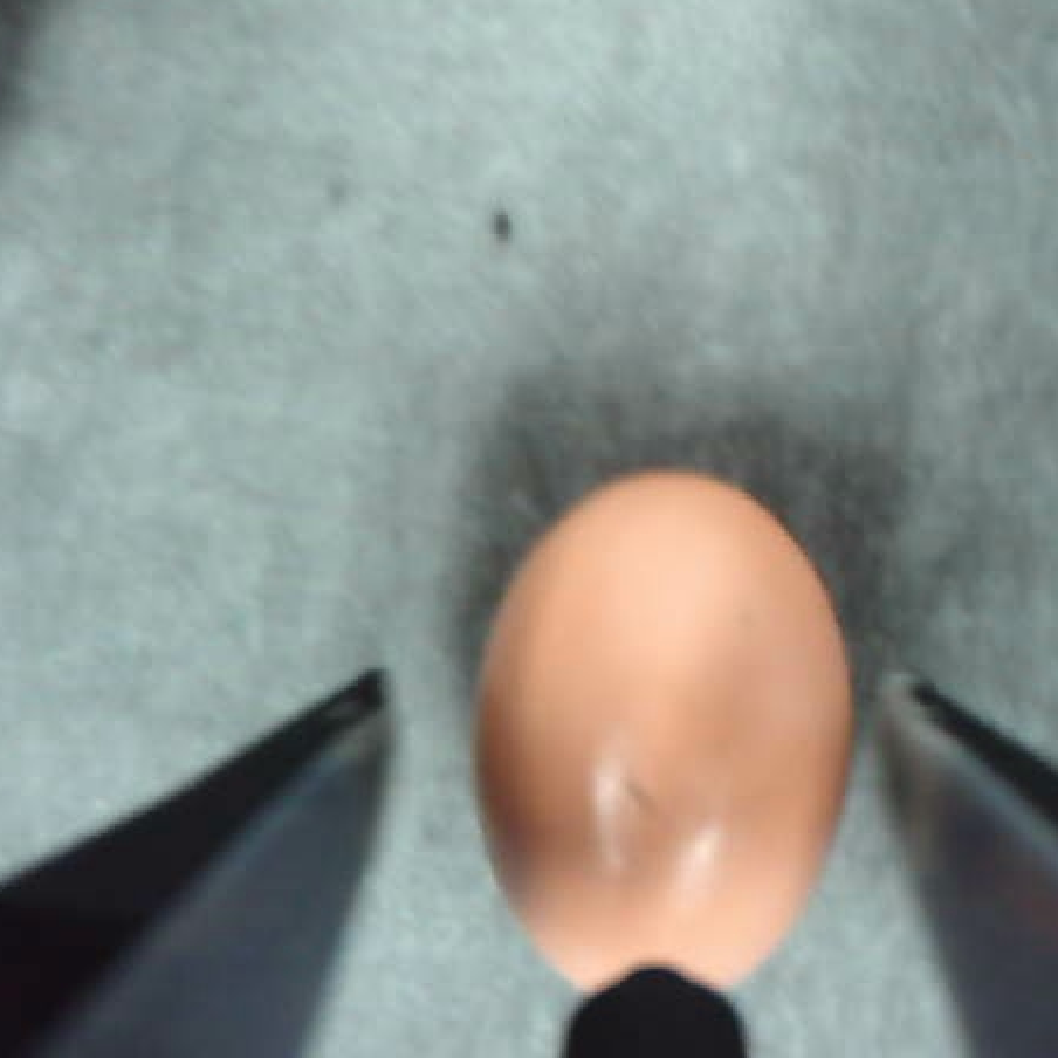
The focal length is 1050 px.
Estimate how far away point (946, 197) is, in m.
0.140
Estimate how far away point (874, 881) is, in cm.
14.2
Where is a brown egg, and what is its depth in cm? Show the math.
Pixel: (663, 731)
Edges: (478, 731), (850, 731)
Span in the image = 850 - 478 = 372 px
Actual span ≈ 4.1 cm
Distance from the camera = focal length × actual span / span in the image = 1050 × 4.1 / 372 = 11.6 cm
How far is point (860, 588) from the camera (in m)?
0.142
